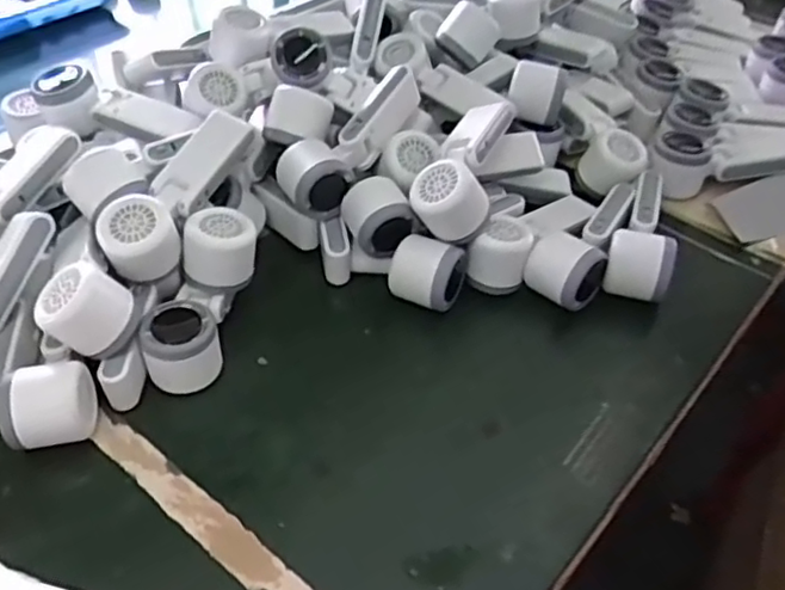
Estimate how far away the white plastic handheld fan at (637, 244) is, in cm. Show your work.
Endpoints: (658, 174), (633, 299)
Physical size ≈ 11.8 cm
Size in the image = √((658 − 633)² + (299 − 174)²) = 127 px
Focal length ≈ 730 px
Depth = focal length × physical size / size in the image = 730 × 11.8 / 127 = 67.8 cm
